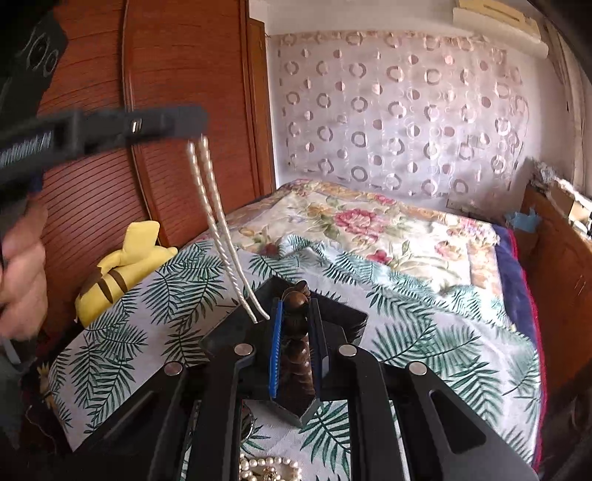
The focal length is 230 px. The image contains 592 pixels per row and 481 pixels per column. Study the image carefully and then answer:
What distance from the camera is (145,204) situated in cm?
79.0

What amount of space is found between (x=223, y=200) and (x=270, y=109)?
141.5cm

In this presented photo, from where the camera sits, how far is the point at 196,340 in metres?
0.267

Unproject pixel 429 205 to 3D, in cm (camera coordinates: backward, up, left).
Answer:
(-173.6, 38.7, -119.2)

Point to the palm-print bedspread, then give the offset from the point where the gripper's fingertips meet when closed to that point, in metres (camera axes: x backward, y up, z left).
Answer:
(426, 333), offset (-0.118, -0.073, -0.170)

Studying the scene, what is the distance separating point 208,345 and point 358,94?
2.018 m

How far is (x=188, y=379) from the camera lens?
63 mm

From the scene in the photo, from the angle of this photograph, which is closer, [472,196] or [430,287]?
[430,287]

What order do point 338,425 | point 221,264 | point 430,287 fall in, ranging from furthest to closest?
point 430,287, point 221,264, point 338,425

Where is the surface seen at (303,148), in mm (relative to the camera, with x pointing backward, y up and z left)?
(-2053, 981, -89)

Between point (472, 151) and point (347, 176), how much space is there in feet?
3.863

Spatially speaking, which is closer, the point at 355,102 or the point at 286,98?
the point at 355,102

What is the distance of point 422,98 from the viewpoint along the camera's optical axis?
128.6 cm

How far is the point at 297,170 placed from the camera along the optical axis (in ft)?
7.290

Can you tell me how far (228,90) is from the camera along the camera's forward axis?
3.065 ft

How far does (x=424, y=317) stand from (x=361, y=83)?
1.930 metres

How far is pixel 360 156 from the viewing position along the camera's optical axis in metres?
1.836

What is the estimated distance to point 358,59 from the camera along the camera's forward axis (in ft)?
4.391

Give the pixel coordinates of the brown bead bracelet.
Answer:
(296, 326)
